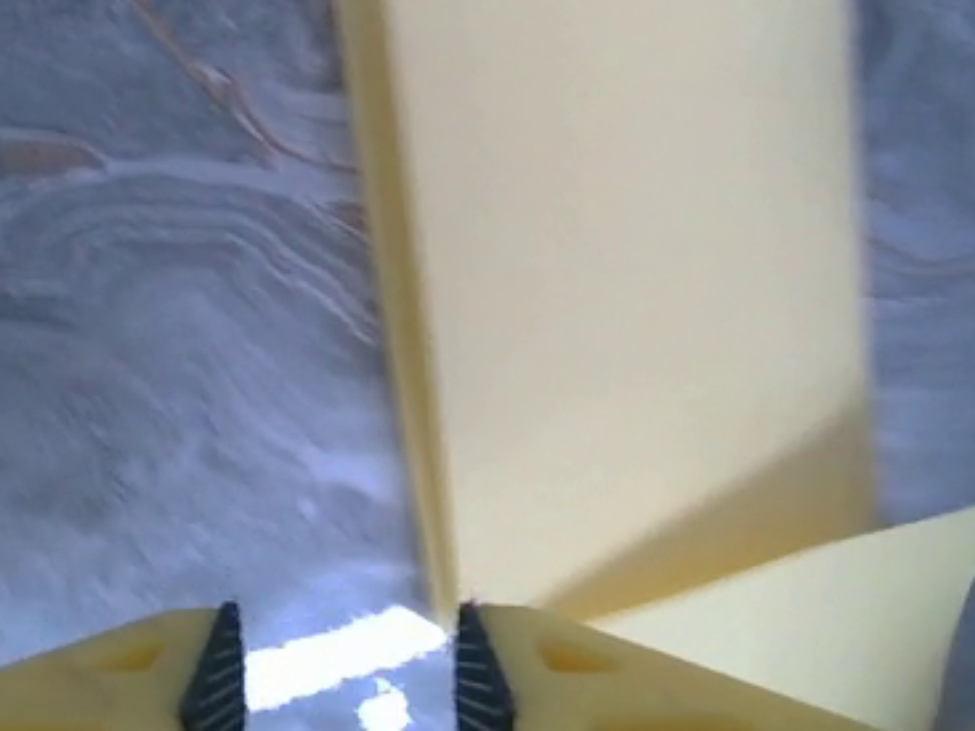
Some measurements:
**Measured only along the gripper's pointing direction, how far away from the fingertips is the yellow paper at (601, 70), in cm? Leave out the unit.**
8.3

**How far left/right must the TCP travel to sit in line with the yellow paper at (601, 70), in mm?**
right by 37

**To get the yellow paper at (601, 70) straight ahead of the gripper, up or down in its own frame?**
up

